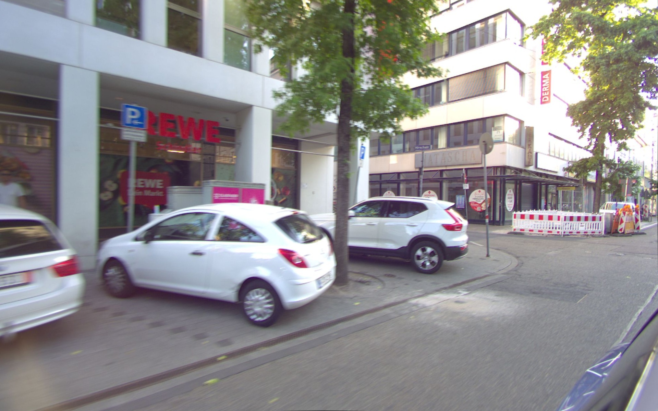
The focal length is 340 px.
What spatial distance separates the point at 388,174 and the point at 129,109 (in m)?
25.9

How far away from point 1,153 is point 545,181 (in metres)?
30.2

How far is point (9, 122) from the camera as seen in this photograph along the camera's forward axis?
8646 mm

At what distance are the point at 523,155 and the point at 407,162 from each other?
7.65 metres

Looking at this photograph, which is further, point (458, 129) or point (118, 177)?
point (458, 129)

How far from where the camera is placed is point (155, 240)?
4.97 metres

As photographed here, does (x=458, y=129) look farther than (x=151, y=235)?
Yes

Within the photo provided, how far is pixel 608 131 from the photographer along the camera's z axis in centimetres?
1794

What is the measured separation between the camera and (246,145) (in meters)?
9.30

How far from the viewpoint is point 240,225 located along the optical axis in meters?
4.71

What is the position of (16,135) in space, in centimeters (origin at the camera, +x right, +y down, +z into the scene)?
(-790, -163, 873)

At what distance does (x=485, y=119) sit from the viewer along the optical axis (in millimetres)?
21645

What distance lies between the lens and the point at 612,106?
17.0m

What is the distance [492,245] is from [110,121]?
484 inches

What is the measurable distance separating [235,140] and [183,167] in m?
2.81

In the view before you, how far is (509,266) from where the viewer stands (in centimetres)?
853

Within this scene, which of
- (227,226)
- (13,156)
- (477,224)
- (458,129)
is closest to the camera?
(227,226)

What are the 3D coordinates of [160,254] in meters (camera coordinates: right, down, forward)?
(-2.33, 0.73, 4.84)

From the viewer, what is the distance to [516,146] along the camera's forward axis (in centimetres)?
2127

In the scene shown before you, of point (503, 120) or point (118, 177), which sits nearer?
point (118, 177)

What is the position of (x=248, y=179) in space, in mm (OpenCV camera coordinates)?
(-2041, -556, 9149)

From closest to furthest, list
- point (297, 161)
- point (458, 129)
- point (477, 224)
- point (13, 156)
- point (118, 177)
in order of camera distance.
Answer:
point (13, 156) < point (118, 177) < point (297, 161) < point (477, 224) < point (458, 129)

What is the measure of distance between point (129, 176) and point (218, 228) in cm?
735
